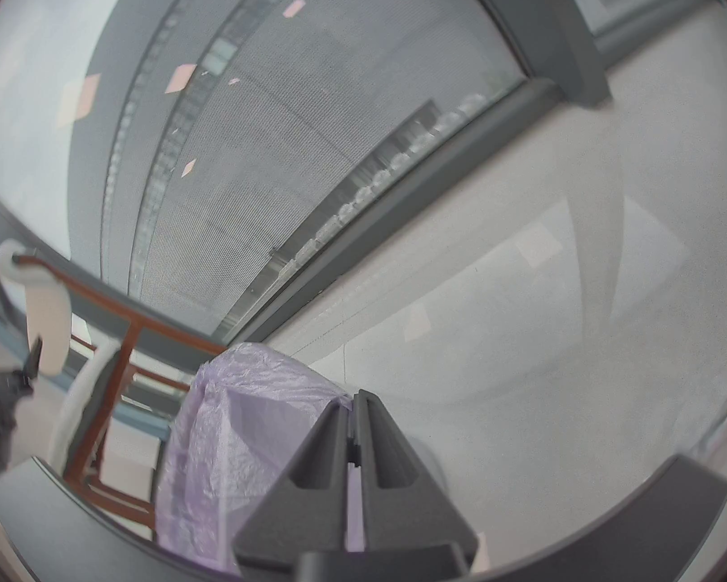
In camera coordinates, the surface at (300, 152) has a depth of 447 millimetres.
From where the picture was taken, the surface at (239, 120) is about 378 millimetres away.
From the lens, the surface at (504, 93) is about 326 millimetres away.
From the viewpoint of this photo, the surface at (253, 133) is 405 millimetres away.
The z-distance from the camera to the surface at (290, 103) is 368 millimetres.
